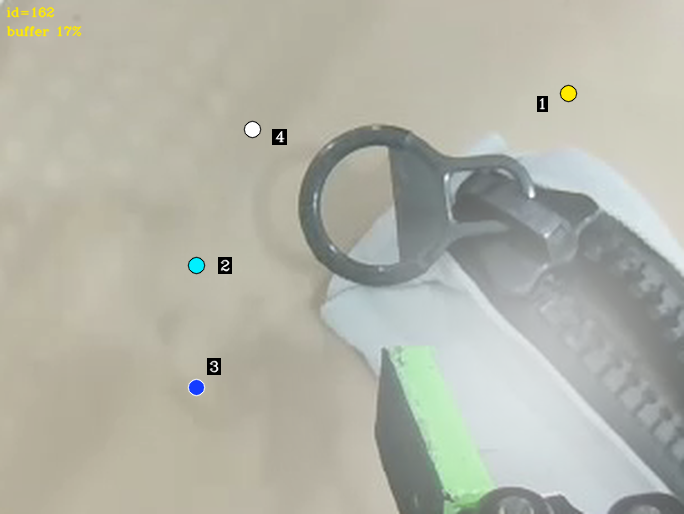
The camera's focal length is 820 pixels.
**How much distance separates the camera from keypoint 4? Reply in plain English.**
It's roughly 10.2 in from the lens.

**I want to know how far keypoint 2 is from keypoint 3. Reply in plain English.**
Best guess: 1.5 in.

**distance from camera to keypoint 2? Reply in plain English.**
About 10.0 in.

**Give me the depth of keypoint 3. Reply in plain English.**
9.8 in, roughly.

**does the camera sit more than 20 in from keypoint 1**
no

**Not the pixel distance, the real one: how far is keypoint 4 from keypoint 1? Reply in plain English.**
Around 4.3 in.

